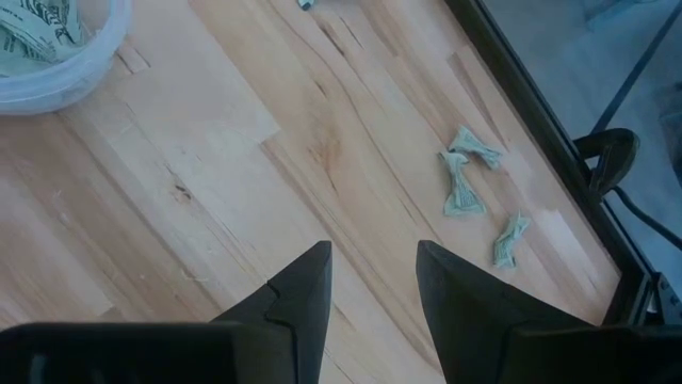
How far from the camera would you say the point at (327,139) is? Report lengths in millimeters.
241 mm
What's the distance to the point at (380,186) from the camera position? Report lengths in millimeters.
253 mm
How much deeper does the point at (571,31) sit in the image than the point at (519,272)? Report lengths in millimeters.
1978 mm
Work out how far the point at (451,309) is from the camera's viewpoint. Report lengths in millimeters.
80 mm
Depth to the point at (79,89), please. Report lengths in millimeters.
150 mm
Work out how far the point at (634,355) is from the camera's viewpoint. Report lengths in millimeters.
36 mm
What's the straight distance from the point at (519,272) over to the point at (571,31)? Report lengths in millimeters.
2670 mm
